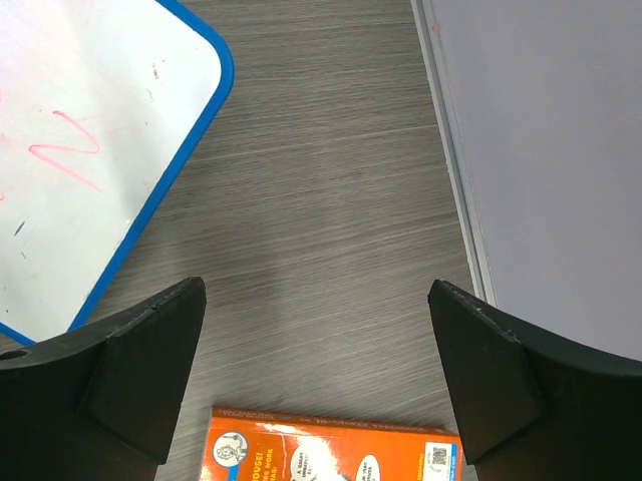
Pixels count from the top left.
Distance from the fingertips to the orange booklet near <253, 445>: 0.18 metres.
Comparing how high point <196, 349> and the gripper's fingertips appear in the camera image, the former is lower.
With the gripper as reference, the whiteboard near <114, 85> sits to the left.
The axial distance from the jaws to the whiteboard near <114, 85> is 0.09 metres.
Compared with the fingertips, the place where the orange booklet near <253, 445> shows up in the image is lower.
